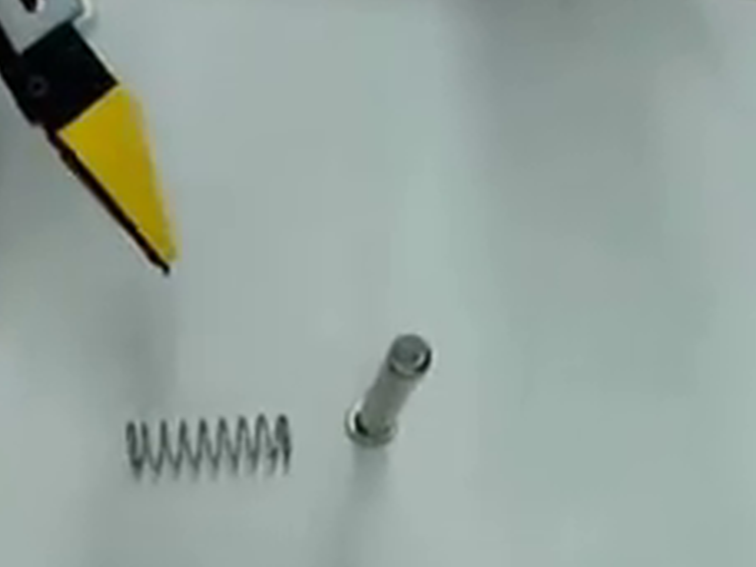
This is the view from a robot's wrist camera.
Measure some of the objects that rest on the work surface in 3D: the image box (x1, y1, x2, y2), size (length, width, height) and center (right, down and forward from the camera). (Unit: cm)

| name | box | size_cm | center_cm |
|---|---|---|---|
| metal pin | [348, 335, 434, 448] | [1.4, 1.2, 5.9] | [0.2, 3.5, 20.5] |

